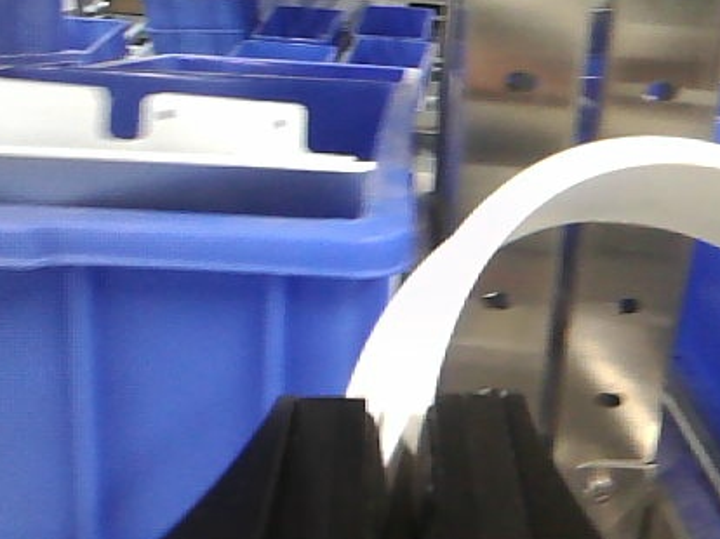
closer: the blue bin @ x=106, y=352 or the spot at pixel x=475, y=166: blue bin @ x=106, y=352
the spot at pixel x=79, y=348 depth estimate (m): 0.300
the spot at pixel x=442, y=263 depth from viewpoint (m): 0.147
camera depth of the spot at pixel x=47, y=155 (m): 0.297
